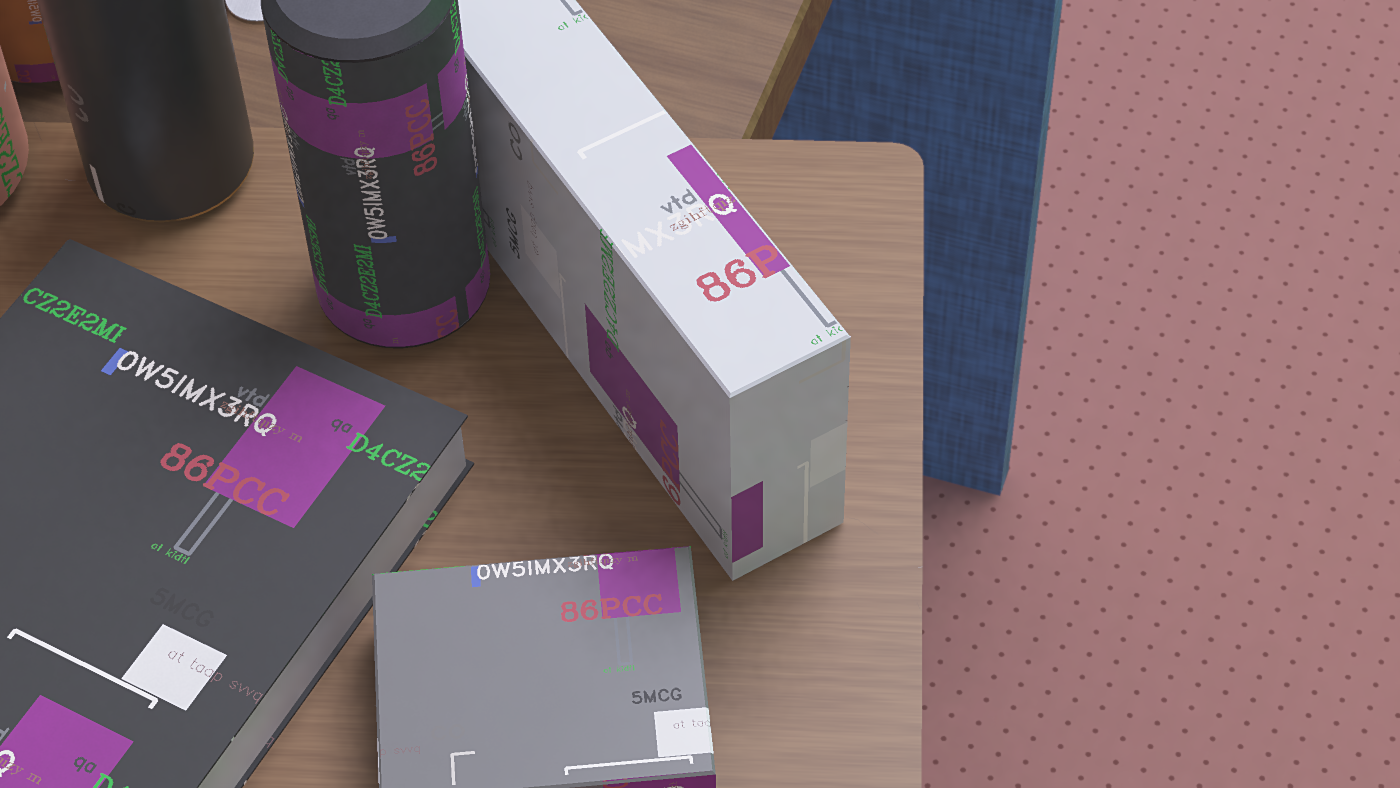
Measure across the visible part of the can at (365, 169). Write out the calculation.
Actual size: about 5.2 cm
Opposite edges: (294, 178), (476, 157)
Size in the image = sqrt((476 - 294)^2 + (178 - 157)^2) = 183 px
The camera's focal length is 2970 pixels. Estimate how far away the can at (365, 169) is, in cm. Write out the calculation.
Distance = focal length * actual size / size in the image = 2970 * 5.2 / 183 = 84.4 cm
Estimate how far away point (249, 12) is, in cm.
97.9
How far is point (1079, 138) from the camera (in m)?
2.032
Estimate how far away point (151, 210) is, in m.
0.917
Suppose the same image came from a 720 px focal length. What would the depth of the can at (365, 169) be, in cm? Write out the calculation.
Distance = focal length * actual size / size in the image = 720 * 5.2 / 183 = 20.5 cm
